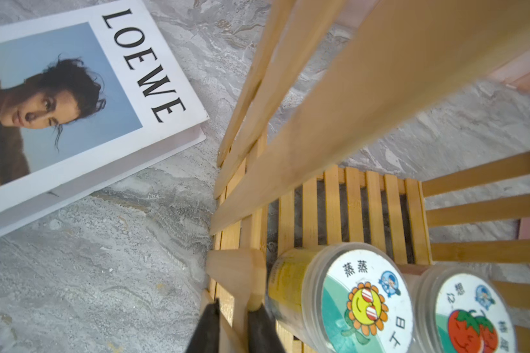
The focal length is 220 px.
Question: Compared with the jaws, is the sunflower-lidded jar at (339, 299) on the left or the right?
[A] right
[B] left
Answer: [A] right

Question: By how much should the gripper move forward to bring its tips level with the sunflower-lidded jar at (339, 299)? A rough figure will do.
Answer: 3 cm

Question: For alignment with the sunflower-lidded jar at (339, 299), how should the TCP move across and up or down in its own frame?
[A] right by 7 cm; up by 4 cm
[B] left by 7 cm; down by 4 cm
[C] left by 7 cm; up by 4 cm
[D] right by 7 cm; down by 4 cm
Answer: [D] right by 7 cm; down by 4 cm

